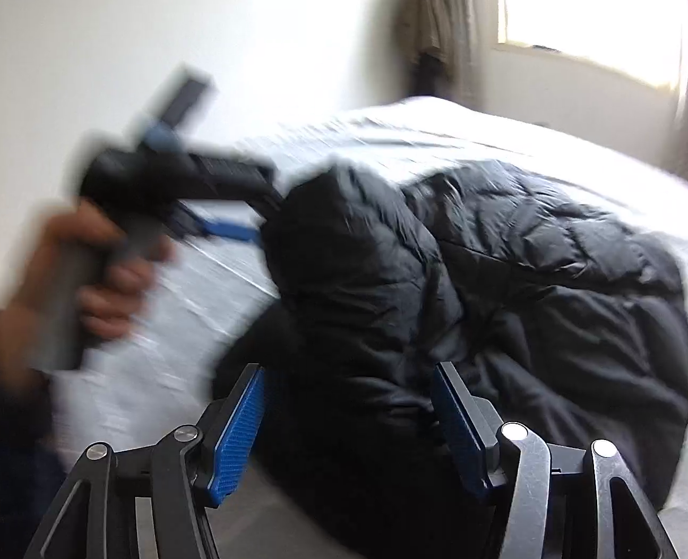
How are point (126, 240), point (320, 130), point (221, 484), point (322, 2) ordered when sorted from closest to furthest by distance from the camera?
1. point (221, 484)
2. point (126, 240)
3. point (320, 130)
4. point (322, 2)

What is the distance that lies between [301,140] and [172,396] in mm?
831

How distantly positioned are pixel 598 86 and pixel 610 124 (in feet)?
0.936

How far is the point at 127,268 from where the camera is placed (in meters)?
0.145

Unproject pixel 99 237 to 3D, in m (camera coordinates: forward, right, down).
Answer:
(0.132, -0.123, -0.022)

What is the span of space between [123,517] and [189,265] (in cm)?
40.2

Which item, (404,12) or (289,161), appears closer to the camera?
(289,161)

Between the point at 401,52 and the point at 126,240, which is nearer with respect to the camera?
the point at 126,240

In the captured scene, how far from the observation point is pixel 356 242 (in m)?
0.152

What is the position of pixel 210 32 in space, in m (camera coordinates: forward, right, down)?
(1.085, -0.610, -1.115)

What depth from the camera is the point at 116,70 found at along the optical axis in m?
0.871

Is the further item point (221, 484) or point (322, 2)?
point (322, 2)

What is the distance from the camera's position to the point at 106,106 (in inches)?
36.20

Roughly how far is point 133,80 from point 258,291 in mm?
1270

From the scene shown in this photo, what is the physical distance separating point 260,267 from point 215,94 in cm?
132.2

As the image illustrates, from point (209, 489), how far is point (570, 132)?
2678 mm

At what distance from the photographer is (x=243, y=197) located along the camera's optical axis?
0.550ft

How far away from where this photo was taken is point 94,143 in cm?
95.0

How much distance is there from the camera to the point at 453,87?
6.754 ft

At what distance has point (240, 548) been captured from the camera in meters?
0.149

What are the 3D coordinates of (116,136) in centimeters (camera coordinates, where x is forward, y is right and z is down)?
(101.4, -93.0, -58.5)

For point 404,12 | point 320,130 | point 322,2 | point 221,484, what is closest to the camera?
point 221,484

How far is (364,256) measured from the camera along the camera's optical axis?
6.03 inches
